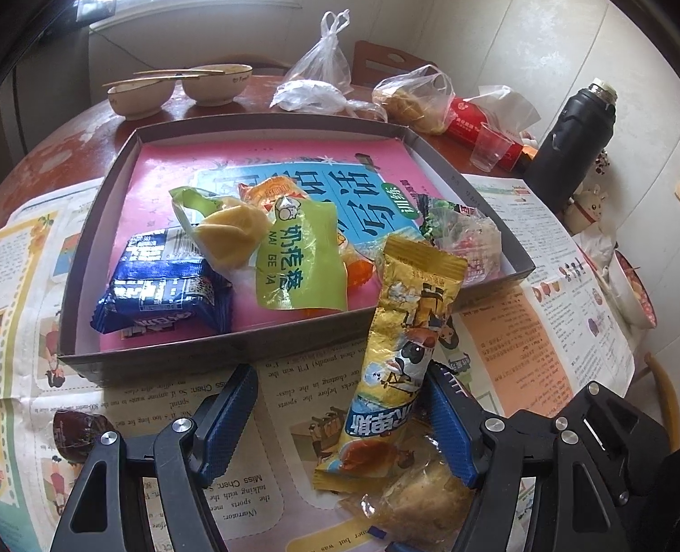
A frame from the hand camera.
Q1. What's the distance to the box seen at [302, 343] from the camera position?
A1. 126 mm

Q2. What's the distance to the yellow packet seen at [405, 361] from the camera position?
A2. 99 mm

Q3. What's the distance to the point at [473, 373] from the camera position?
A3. 156 mm

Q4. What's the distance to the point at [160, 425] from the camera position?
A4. 95 mm

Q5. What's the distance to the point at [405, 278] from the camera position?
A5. 106 mm

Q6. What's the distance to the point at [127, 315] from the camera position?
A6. 99 mm

